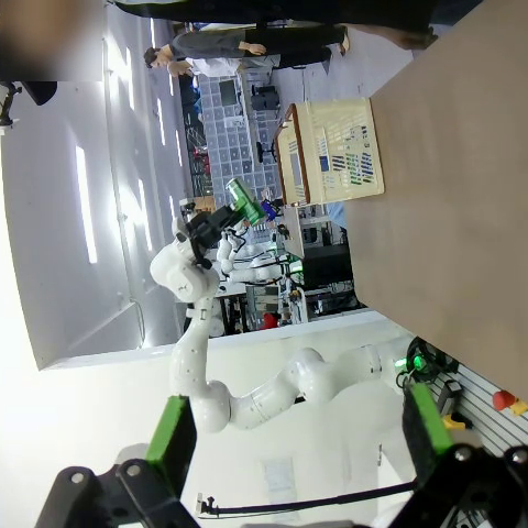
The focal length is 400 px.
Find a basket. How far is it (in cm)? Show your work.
Pixel: (326, 140)
Edges: (318, 102), (335, 200)
Apparent size = √((335 − 318)² + (200 − 102)²) = 99 px
True size ≈ 24.2 cm
Depth = focal length × true size / apparent size = 400 × 24.2 / 99 = 97.8 cm
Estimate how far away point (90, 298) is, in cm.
305.6
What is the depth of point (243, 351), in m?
2.018
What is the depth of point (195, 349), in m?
1.096
